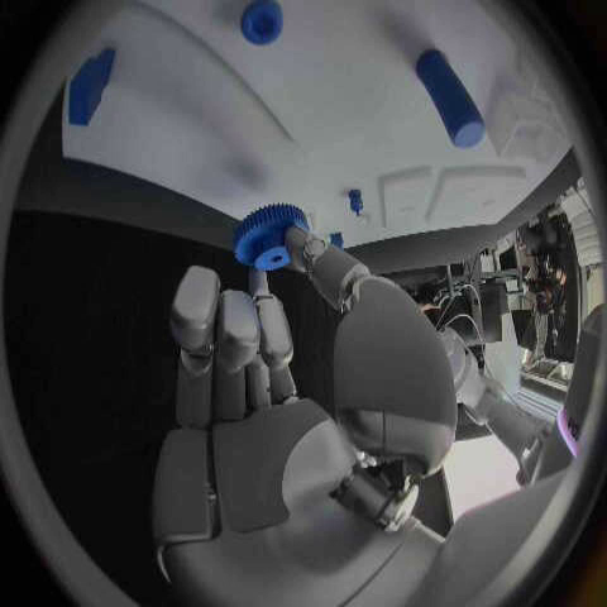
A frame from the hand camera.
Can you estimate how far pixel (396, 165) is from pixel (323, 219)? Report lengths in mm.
About 113 millimetres.
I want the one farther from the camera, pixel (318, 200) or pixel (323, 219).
Pixel (323, 219).
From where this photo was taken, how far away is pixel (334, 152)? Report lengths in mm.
About 108 millimetres.
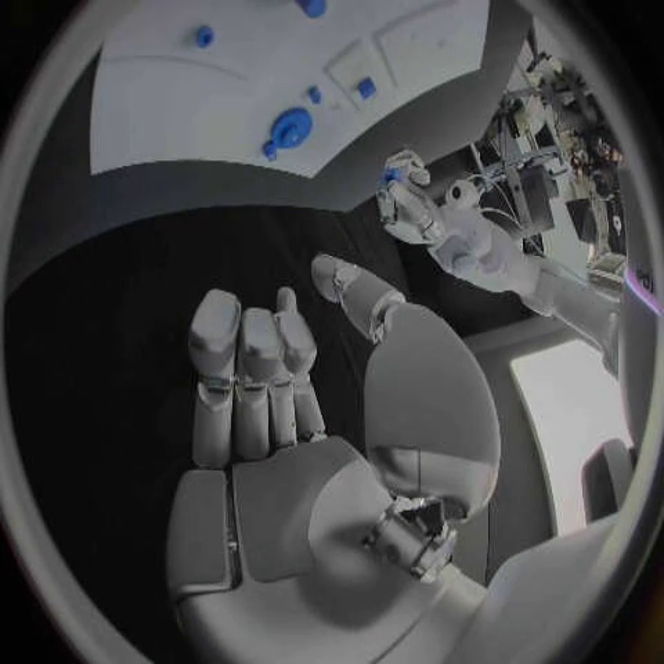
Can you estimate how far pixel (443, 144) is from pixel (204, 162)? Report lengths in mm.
About 640 millimetres.
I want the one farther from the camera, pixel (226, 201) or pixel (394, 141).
Pixel (394, 141).
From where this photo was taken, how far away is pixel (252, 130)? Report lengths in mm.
About 179 millimetres.
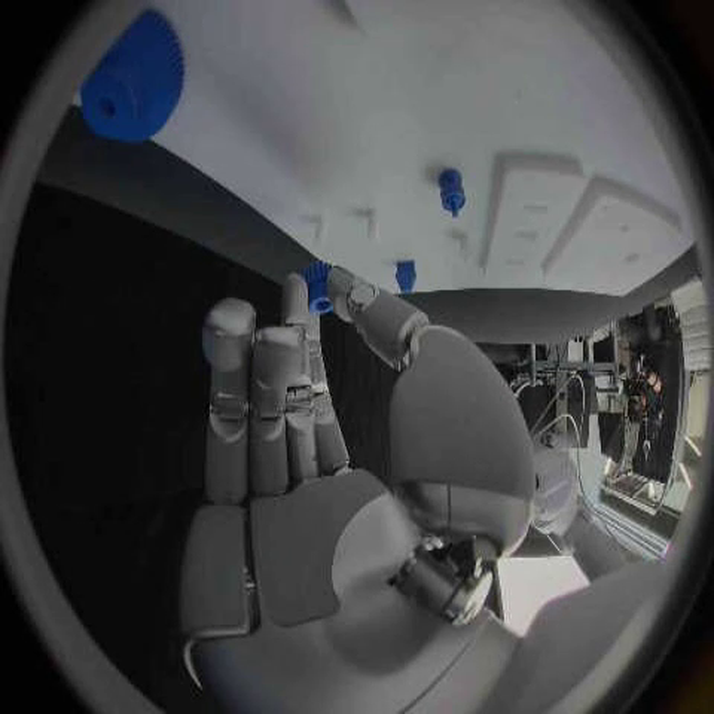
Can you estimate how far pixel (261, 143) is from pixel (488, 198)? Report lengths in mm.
About 137 millimetres.
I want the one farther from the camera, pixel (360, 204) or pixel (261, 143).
Pixel (360, 204).
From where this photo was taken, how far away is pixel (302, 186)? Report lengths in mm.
About 111 millimetres.
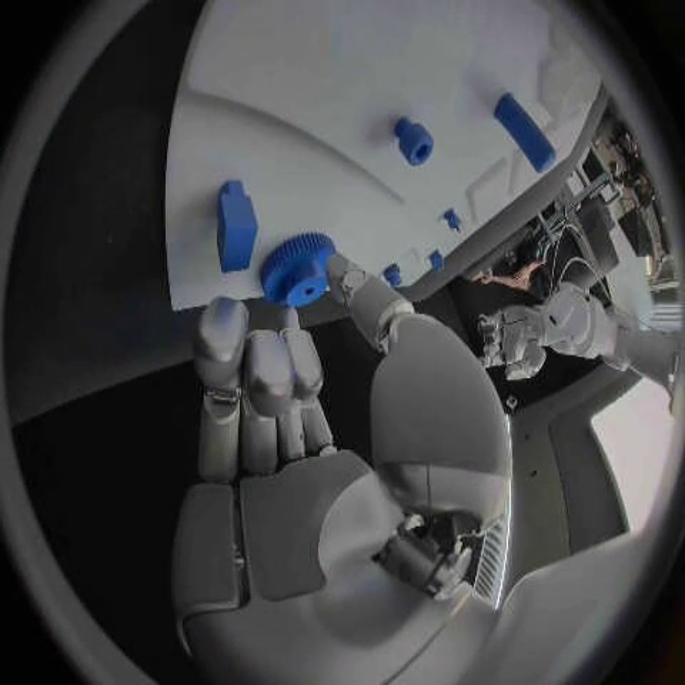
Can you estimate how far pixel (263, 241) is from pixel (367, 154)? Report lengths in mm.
About 70 millimetres.
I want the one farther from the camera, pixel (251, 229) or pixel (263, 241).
Pixel (263, 241).
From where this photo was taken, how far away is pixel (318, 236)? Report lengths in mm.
About 120 millimetres.
